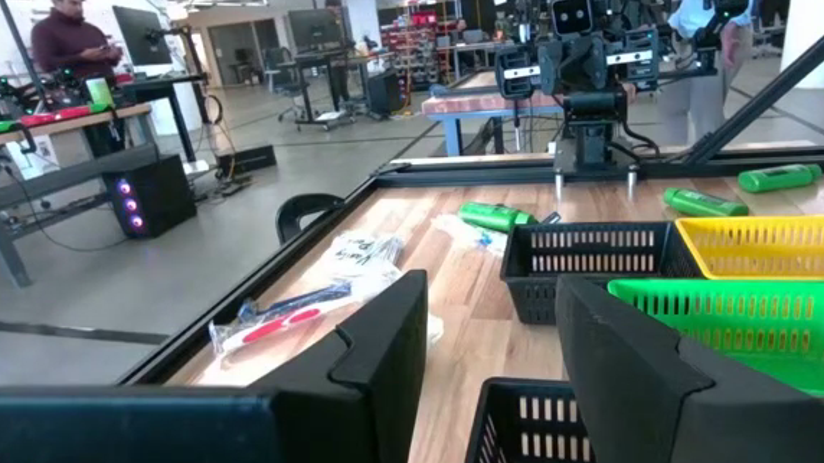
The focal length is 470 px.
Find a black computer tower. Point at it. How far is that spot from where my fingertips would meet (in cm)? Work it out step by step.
Where the fingertips would meet: at (494, 304), depth ≈ 11.0 cm
Black computer tower: at (149, 188), depth ≈ 293.1 cm
Ahead = object depth − fingertip depth = 293.1 − 11.0 = 282.1 cm
Right of the fingertips ≈ -191.6 cm
Down from the fingertips ≈ -23.5 cm
Straight-line distance = √(ahead² + right² + down²) = √(282.1² + (-191.6)² + (-23.5)²) = 341.8 cm
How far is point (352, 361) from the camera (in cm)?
6.6
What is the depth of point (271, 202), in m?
3.300
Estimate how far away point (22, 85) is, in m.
2.789
